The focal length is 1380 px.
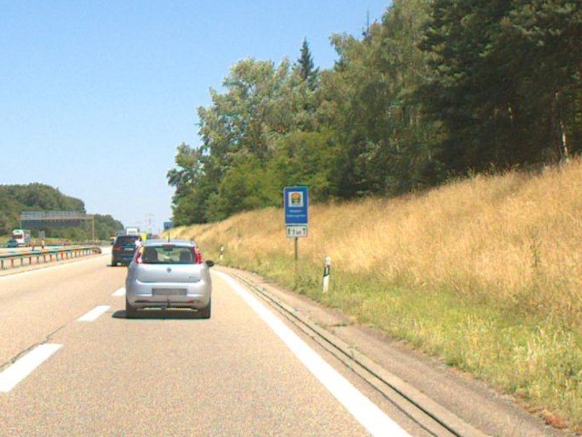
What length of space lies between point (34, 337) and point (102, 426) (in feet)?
32.3

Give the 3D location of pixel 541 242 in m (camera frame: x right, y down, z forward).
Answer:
(3.96, 0.37, 22.37)

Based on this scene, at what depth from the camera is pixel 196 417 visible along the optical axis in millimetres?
11772

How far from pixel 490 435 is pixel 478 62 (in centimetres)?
5051

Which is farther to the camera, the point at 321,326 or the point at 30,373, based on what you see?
the point at 321,326

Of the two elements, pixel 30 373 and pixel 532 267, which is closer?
pixel 30 373

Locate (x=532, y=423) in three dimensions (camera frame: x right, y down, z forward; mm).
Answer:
(1993, 1622, 11627)

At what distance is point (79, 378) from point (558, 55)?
39.2 meters

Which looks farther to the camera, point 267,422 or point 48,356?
point 48,356

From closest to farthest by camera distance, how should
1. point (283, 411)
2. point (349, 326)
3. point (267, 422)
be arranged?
point (267, 422)
point (283, 411)
point (349, 326)

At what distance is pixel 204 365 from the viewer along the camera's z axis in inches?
654

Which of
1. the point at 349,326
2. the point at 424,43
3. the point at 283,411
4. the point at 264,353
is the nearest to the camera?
the point at 283,411

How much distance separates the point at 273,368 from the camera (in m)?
16.4

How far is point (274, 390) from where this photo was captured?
14.0m

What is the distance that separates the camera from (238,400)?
516 inches

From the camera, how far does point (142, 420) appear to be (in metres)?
11.5

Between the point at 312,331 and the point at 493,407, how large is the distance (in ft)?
33.9

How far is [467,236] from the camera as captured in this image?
30.3 m

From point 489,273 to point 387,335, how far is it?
161 inches

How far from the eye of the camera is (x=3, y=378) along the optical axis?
48.6 feet

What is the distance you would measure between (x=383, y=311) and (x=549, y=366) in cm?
1000

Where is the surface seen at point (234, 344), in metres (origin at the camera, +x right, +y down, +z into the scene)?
(-0.80, 1.71, 19.68)

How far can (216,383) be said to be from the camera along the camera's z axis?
14655 mm
